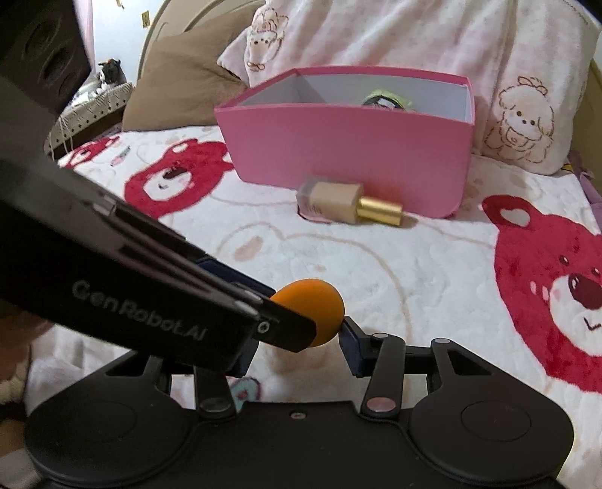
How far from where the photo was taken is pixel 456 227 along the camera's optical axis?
0.24 meters

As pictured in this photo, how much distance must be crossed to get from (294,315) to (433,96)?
0.39m

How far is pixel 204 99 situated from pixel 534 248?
0.64 meters

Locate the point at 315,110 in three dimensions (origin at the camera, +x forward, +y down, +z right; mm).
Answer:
(236, -140, 17)

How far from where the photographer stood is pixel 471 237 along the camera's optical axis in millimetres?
227

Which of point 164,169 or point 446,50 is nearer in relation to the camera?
point 446,50

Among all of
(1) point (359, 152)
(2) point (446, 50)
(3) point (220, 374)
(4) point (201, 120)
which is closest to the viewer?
(3) point (220, 374)

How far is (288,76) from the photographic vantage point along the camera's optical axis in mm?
389

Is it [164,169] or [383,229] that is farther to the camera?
[164,169]

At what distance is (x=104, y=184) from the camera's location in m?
0.46

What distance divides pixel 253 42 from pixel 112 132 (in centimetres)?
72.0

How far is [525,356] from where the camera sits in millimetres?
142

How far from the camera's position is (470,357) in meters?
0.07

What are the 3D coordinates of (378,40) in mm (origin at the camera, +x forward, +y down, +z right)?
(330, -348, 129)

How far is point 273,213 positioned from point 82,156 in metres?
0.79

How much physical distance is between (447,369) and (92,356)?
0.26 metres

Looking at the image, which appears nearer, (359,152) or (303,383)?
(303,383)

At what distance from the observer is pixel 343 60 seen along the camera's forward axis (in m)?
0.38

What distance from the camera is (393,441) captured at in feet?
0.14

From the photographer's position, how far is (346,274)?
0.23 m

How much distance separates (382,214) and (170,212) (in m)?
0.26

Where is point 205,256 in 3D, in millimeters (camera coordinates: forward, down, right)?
(140, -2, -47)

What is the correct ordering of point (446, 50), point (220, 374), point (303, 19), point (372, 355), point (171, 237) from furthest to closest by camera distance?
point (303, 19) > point (446, 50) > point (171, 237) > point (372, 355) > point (220, 374)
